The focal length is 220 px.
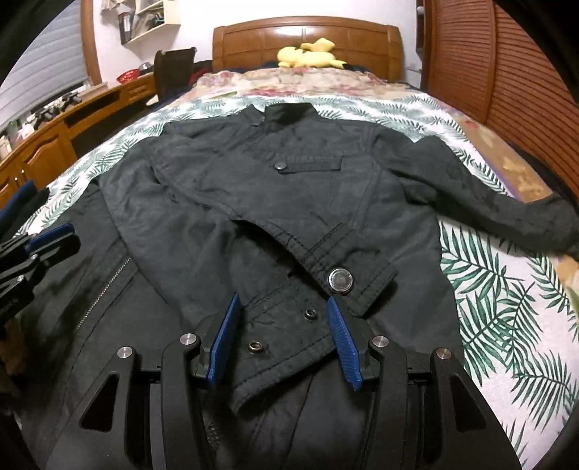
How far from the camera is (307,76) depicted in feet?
3.370

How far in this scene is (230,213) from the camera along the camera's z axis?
6.36 inches

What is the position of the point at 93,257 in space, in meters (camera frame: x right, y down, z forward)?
(-0.193, 0.018, 0.166)

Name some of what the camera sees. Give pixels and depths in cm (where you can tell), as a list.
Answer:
- snap button [340,280]: 12.6 cm
- wooden desk [54,138]
- palm-leaf sheet [507,307]
- jacket [274,188]: 17.6 cm

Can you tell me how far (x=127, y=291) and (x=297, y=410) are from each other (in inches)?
5.76

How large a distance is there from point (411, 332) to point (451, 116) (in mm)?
603

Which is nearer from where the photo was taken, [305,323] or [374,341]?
[374,341]

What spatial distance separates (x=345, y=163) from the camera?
9.92 inches

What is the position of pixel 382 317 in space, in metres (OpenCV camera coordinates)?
(0.059, 0.046, 0.118)

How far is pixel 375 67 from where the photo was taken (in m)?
1.137

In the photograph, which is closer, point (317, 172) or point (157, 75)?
point (317, 172)

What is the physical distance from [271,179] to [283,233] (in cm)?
6.9

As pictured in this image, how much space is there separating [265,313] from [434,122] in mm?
591

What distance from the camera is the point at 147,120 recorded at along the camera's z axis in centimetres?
69.0

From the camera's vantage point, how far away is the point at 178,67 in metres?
0.972

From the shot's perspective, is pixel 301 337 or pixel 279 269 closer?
pixel 301 337

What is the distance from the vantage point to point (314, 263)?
0.433 feet

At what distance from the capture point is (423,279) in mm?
132
